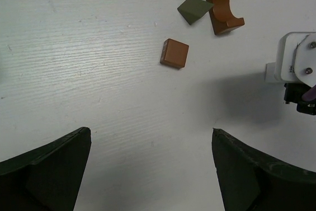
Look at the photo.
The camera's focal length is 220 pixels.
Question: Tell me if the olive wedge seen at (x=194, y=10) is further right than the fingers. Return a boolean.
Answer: true

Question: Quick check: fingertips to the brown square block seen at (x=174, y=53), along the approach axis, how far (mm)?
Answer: Roughly 145 millimeters.

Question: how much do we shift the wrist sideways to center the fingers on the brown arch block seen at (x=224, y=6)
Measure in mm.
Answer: It comes to 96 millimeters to the right.

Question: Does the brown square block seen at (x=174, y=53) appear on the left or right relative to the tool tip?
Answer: Right, judging by the image.

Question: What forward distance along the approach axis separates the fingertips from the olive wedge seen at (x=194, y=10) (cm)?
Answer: Still 19.1 centimeters.

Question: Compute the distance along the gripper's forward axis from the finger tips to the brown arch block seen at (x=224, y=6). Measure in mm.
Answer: Roughly 216 millimeters.

